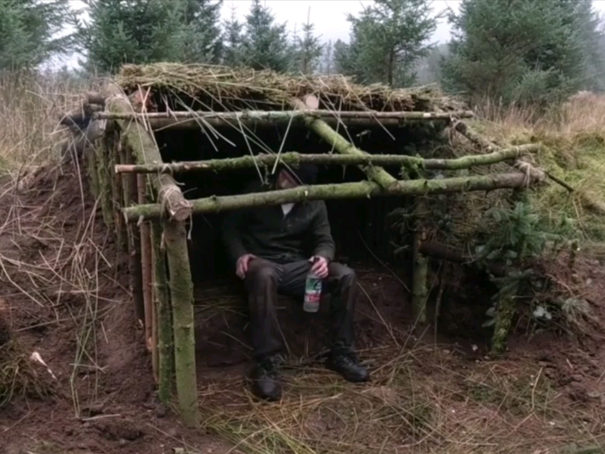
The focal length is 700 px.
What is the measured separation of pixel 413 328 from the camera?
5.45 metres

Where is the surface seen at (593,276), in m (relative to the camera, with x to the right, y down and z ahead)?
(2.37, 0.40, 5.68)

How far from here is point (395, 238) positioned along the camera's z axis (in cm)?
599

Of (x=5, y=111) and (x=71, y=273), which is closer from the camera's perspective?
(x=71, y=273)

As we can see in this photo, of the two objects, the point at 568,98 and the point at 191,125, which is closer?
the point at 191,125

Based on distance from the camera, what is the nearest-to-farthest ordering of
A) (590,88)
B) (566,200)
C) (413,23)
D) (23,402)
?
(23,402), (566,200), (413,23), (590,88)

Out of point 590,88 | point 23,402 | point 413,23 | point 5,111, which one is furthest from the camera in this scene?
point 590,88

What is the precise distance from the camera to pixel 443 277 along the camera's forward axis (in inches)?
214

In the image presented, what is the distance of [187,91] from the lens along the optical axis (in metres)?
4.85

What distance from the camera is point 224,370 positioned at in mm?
4908

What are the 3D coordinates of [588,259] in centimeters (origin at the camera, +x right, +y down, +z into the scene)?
(245, 28, 599)

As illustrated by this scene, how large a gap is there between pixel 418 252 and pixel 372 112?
3.77 feet

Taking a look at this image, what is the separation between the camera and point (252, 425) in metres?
4.15

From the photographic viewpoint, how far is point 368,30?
45.7ft

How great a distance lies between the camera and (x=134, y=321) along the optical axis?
4784 millimetres

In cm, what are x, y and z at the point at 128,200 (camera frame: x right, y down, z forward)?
(-116, -18, 469)

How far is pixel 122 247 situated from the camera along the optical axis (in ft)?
17.1

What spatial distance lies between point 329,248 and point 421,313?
1.03 metres

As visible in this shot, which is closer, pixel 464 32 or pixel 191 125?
pixel 191 125

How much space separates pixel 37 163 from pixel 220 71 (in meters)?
2.59

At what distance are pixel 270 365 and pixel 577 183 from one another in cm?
469

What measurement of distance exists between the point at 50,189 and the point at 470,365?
3.93 meters

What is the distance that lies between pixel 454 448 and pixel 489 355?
3.80 ft
